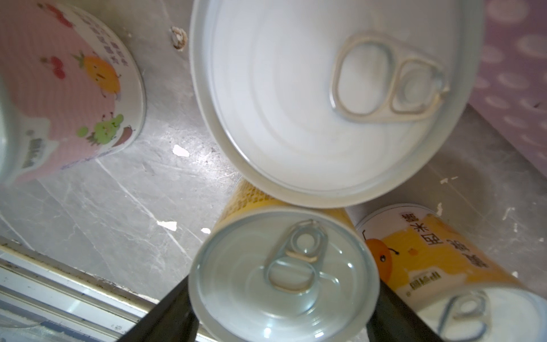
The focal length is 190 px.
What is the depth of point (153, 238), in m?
0.146
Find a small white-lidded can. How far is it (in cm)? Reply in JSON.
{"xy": [283, 280], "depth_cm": 7.8}
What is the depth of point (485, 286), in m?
0.077
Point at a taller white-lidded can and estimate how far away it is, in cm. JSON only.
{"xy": [333, 88], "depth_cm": 5.5}
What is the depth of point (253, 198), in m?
0.074
